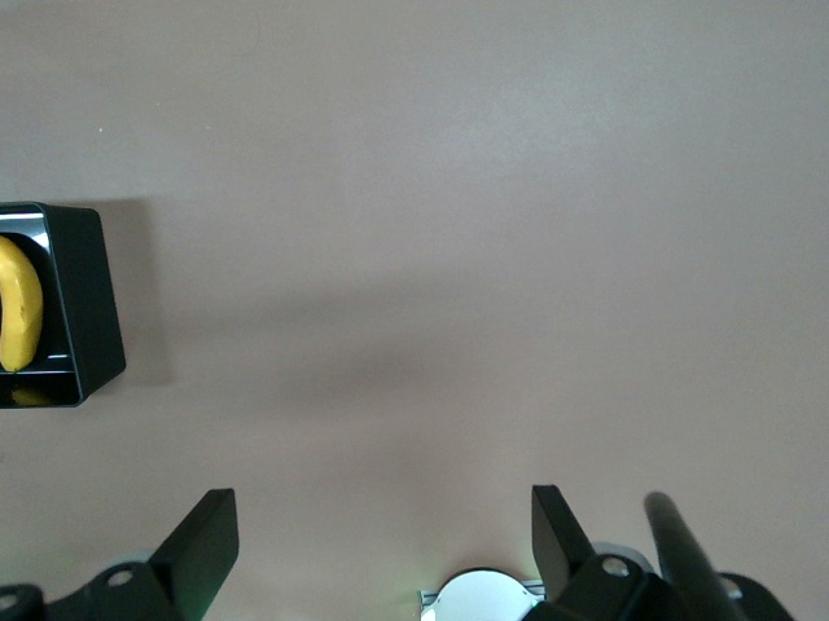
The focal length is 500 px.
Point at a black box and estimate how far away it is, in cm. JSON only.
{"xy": [84, 304], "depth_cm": 59.9}
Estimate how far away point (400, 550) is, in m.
0.73
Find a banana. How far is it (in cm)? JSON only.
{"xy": [20, 304], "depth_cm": 62.6}
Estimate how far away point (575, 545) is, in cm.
11.4
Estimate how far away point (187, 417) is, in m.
0.71
